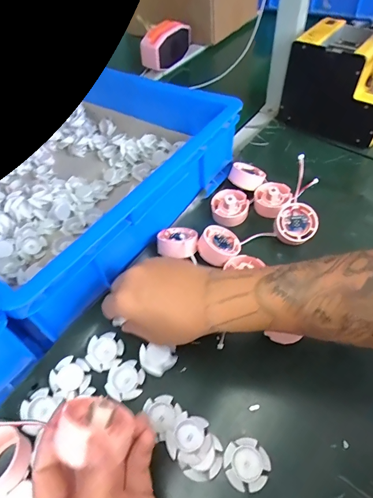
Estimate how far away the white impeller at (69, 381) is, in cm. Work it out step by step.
Opposite edges: (48, 382), (89, 370)
Physical size ≈ 4.7 cm
Size in the image = sqrt((89 - 48)^2 + (382 - 370)^2) = 43 px
Focal length ≈ 330 px
Distance from the camera = focal length * physical size / size in the image = 330 * 4.7 / 43 = 36.1 cm
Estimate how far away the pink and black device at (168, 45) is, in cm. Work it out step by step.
Opposite edges: (165, 20), (165, 69)
Physical size ≈ 13.0 cm
Size in the image = 69 - 20 = 49 px
Distance from the camera = focal length * physical size / size in the image = 330 * 13.0 / 49 = 87.6 cm
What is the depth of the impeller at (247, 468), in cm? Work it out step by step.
Opposite edges: (249, 437), (249, 493)
Physical size ≈ 5.1 cm
Size in the image = 493 - 437 = 56 px
Distance from the camera = focal length * physical size / size in the image = 330 * 5.1 / 56 = 30.1 cm
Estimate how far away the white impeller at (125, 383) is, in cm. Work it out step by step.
Opposite edges: (120, 360), (120, 402)
Physical size ≈ 4.5 cm
Size in the image = 402 - 360 = 42 px
Distance from the camera = focal length * physical size / size in the image = 330 * 4.5 / 42 = 35.4 cm
